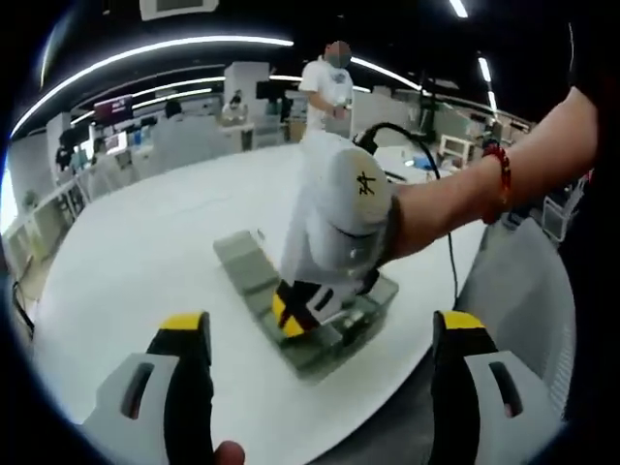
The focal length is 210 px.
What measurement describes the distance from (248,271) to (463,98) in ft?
18.069

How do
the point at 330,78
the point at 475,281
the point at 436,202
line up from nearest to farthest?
the point at 436,202 < the point at 475,281 < the point at 330,78

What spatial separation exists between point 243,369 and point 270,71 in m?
5.153

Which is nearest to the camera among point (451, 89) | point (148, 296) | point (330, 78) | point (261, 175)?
point (148, 296)

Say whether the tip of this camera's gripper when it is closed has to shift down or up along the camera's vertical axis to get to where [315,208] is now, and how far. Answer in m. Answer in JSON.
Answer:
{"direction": "up", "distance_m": 0.057}

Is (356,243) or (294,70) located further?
(294,70)

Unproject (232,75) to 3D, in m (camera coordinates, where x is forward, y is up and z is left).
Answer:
(3.313, 3.315, 1.896)

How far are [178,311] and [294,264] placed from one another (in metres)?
0.264

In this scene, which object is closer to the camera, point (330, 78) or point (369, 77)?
point (330, 78)

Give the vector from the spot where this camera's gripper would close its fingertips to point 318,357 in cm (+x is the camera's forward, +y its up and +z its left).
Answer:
(4.6, -7.7, -0.2)

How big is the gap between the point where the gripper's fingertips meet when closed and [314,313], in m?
0.048

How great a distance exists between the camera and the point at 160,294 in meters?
0.252

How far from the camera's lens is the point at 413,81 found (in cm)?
373.1

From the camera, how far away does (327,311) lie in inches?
6.14

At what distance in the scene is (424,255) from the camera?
1.205 feet

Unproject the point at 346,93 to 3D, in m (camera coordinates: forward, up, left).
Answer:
(1.319, 1.007, -0.210)

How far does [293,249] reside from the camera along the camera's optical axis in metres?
0.091

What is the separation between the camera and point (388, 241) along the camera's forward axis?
0.134 m

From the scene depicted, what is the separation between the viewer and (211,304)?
0.257 m

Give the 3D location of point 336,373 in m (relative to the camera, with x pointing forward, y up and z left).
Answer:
(0.188, -0.165, -0.020)

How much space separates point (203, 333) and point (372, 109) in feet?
4.522

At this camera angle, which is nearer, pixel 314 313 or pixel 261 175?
pixel 314 313

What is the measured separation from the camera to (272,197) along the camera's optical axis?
56.8cm

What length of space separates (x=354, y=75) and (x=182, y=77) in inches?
154.99

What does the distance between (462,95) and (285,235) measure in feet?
18.122

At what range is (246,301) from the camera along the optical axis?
22.3cm

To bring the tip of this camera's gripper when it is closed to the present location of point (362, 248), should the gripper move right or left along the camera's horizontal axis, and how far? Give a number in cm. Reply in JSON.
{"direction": "right", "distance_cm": 2.1}
